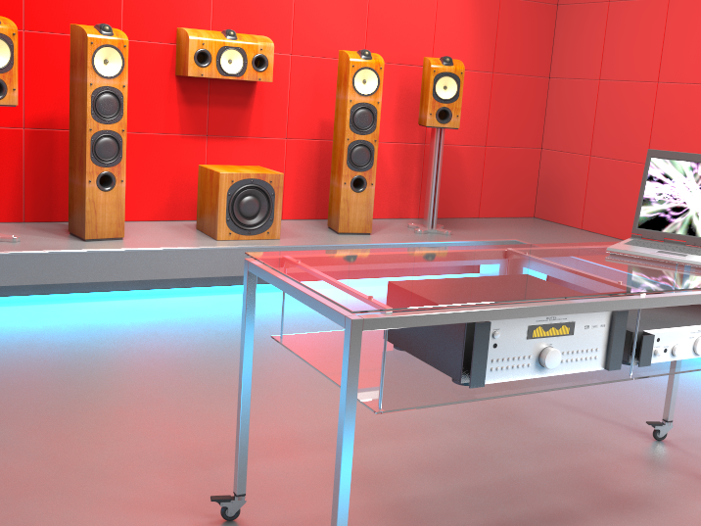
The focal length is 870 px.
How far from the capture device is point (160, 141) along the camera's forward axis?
492cm

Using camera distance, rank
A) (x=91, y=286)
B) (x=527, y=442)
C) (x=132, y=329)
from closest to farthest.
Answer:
(x=527, y=442)
(x=132, y=329)
(x=91, y=286)

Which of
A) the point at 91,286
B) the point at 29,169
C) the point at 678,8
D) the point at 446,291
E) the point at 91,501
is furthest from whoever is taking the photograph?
the point at 678,8

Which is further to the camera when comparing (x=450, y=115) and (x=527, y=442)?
(x=450, y=115)

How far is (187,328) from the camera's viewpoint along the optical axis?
3.83 metres

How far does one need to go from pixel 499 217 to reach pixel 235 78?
7.50 ft

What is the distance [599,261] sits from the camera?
230 cm

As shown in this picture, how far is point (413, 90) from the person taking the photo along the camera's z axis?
562 cm

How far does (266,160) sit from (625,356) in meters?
3.47

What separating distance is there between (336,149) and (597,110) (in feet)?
6.15

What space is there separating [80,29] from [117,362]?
69.0 inches

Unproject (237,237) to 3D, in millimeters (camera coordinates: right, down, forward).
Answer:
(-598, -135, 4600)

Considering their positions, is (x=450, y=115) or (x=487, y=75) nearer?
(x=450, y=115)

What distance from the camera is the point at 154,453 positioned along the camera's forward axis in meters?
2.56

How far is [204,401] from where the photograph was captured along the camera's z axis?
2.99 meters

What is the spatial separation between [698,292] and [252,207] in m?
2.90

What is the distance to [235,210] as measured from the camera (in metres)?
4.56

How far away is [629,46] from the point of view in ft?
17.9

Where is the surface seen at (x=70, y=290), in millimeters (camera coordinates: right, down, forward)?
(-1368, 134, 4272)

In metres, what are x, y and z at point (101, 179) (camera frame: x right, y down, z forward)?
(-1.29, -0.43, 4.50)

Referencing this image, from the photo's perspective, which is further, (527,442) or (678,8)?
(678,8)

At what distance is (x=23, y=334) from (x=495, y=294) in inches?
95.3

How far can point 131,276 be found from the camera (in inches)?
165
